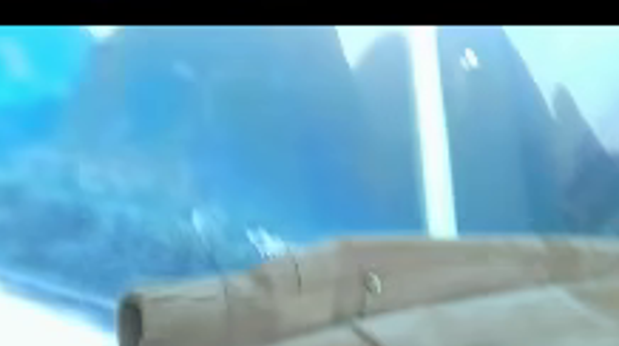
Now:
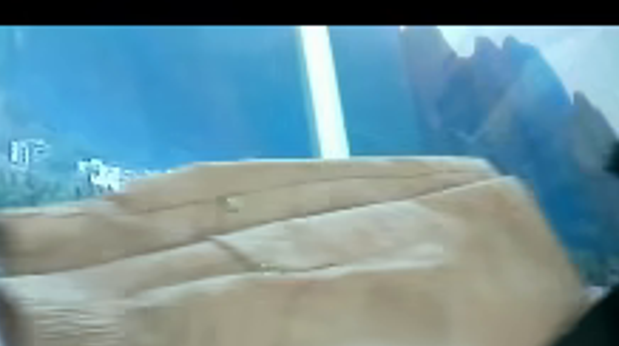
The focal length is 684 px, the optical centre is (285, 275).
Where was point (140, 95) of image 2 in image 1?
[320, 169]
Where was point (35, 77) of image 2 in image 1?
[220, 144]
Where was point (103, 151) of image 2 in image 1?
[280, 226]
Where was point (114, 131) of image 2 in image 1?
[293, 206]
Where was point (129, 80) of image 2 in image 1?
[310, 154]
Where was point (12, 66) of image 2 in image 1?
[199, 131]
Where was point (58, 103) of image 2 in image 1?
[240, 172]
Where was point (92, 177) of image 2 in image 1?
[267, 252]
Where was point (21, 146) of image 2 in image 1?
[200, 213]
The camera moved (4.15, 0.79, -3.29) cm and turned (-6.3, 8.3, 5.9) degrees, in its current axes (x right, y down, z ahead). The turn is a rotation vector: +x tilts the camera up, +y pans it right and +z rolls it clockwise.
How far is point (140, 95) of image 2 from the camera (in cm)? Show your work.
Match in image 1: (320, 169)
Lens distortion: small
With the camera's turn undone = (320, 169) rotated by (6.3, -8.3, -5.9) degrees = (205, 92)
Shift in x = 205 - 140 = 65 px
Pixels from centre = 205 - 285 = -80 px
Depth = (focal length · move right - pixels from centre · move ahead) / shift = (684 · 4.15 - (-80) · (-3.29)) / 65 = (2838.6 - 263.2) / 65 = 2575.4 / 65 = 39.6 cm
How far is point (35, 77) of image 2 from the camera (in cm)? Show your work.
Match in image 1: (220, 144)
Lens distortion: small
With the camera's turn undone = (220, 144) rotated by (6.3, -8.3, -5.9) degrees = (97, 73)
Shift in x = 97 - 35 = 62 px
Pixels from centre = 97 - 285 = -188 px
Depth = (focal length · move right - pixels from centre · move ahead) / shift = (684 · 4.15 - (-188) · (-3.29)) / 62 = (2838.6 - 618.52) / 62 = 2220.08 / 62 = 35.8 cm
